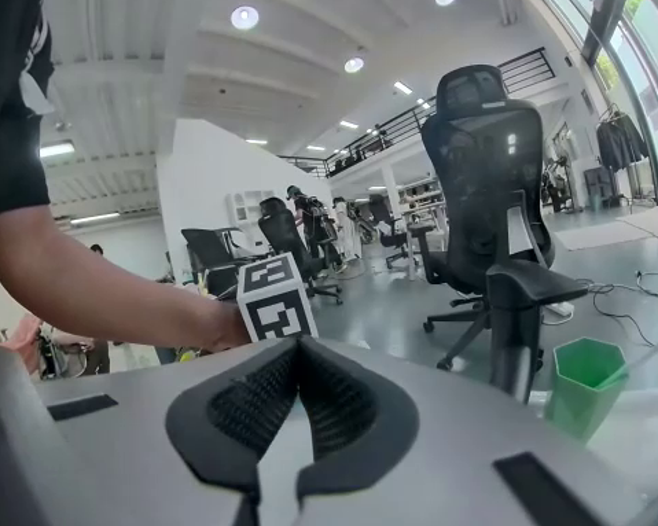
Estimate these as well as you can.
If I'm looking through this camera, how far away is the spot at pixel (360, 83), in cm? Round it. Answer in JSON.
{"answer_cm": 525}
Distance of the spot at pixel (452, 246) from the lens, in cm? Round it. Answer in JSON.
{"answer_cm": 79}
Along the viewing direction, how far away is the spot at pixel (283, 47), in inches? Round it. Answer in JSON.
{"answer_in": 145}
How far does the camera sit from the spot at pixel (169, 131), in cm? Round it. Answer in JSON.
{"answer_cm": 179}
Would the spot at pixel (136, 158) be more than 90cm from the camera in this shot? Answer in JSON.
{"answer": true}
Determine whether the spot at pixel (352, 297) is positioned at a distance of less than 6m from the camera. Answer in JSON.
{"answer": true}
